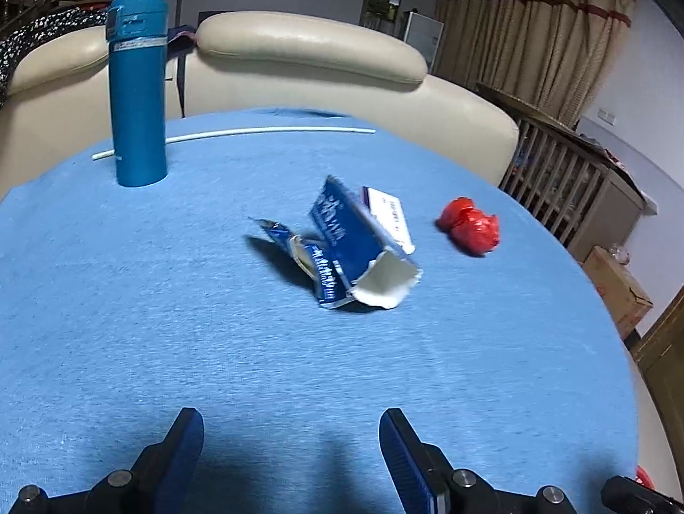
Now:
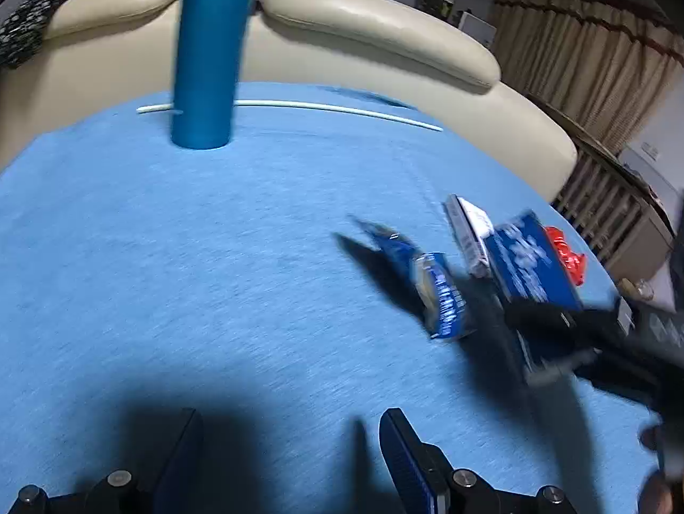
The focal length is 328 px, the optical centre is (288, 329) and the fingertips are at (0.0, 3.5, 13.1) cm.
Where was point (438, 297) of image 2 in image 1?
[316, 267]
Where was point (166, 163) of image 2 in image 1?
[113, 202]
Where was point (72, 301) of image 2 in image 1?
[46, 310]
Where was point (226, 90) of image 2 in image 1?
[155, 135]
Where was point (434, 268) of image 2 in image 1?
[311, 245]
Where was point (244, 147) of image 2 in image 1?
[176, 179]
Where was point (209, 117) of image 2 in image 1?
[144, 159]
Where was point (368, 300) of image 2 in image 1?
[263, 281]
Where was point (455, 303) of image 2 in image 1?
[334, 271]
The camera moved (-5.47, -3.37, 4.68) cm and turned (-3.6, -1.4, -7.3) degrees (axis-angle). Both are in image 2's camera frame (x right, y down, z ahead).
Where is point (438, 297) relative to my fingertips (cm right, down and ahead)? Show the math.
In image 1: (316, 267)
Lens distortion: too large to triangulate
Estimated depth ≈ 16.2 cm
Right of the camera ≈ 8.0 cm
Down from the camera ≈ -1.7 cm
From the fingertips = (right, down, depth) - fingertips = (8.0, -1.7, 16.2) - (0.0, 3.5, 13.1) = (8.0, -5.2, 3.1) cm
If I closed now, would that point be between the fingertips? no
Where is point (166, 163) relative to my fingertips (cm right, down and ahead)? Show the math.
In image 1: (113, 202)
Lens distortion: too large to triangulate
Estimated depth ≈ 24.2 cm
Right of the camera ≈ -10.5 cm
Down from the camera ≈ -14.2 cm
From the fingertips = (right, down, depth) - fingertips = (-10.5, -14.2, 24.2) - (0.0, 3.5, 13.1) = (-10.5, -17.7, 11.1) cm
If I closed now, would that point be between the fingertips? no
